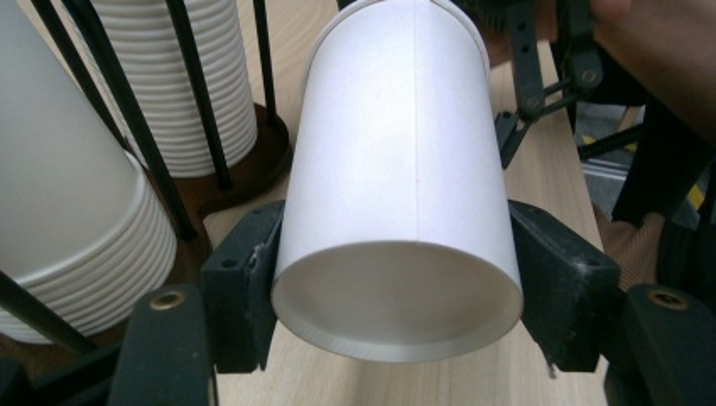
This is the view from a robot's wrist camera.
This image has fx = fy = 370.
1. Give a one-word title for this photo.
Gripping
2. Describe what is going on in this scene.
A dark gripper holds a white paper cup between its two jaws, with the base of the cup facing the camera. On the left, stacks of white cups stand in a holder with dark rods, and a light wooden surface lies below. Part of a person's hand or arm can be seen at the upper right.
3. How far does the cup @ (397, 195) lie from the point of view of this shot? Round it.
7 centimeters
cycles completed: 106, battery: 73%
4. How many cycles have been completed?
106 cycles have been completed.
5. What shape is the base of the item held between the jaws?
Round
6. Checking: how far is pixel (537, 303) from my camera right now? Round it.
8 centimeters
